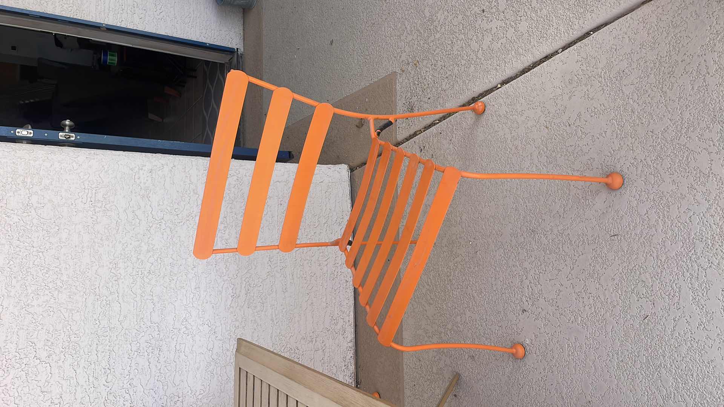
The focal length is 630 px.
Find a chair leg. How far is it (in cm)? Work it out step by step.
Location: (606, 179)
Endpoints: (460, 175), (623, 179)
Size in pixels = √((623 − 460)² + (179 − 175)²) = 163 px
Physical size ≈ 39.3 cm
Depth = focal length × physical size / size in pixels = 630 × 39.3 / 163 = 151.9 cm
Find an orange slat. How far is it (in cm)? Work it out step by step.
Location: (219, 163)
Endpoints: (200, 259), (238, 72)
Size in pixels = √((238 − 200)² + (259 − 72)²) = 191 px
Physical size ≈ 43.5 cm
Depth = focal length × physical size / size in pixels = 630 × 43.5 / 191 = 143.5 cm
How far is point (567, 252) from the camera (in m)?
1.648
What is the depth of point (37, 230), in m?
1.985
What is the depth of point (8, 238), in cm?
193.9
